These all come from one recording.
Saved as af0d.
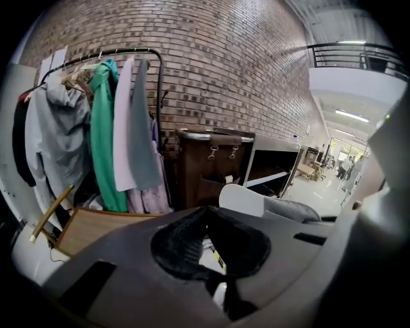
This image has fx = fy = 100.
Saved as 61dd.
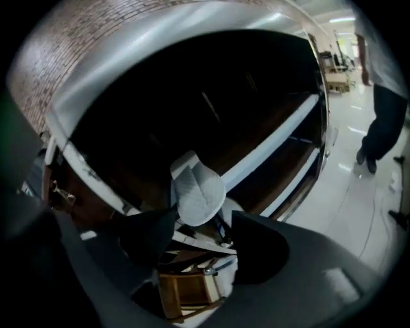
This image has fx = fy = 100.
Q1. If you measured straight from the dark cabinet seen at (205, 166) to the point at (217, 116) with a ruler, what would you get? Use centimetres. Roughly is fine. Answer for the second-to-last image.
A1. 65

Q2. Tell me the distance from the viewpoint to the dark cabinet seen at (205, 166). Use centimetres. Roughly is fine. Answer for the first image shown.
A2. 43

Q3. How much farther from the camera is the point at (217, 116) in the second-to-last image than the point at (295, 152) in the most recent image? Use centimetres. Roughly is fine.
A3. 41

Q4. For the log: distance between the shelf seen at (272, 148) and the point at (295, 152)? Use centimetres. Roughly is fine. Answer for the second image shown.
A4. 41

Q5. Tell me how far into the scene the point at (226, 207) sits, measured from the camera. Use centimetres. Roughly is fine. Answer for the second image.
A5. 43

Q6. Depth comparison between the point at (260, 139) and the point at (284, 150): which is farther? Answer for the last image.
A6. point at (284, 150)

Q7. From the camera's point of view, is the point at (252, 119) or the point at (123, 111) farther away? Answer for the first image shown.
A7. point at (252, 119)

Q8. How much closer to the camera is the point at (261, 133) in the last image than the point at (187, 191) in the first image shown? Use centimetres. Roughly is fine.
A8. 21

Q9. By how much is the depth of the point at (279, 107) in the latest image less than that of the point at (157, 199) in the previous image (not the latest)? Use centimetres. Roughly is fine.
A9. 19

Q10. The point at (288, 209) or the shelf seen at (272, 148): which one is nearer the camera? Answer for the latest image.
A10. shelf seen at (272, 148)

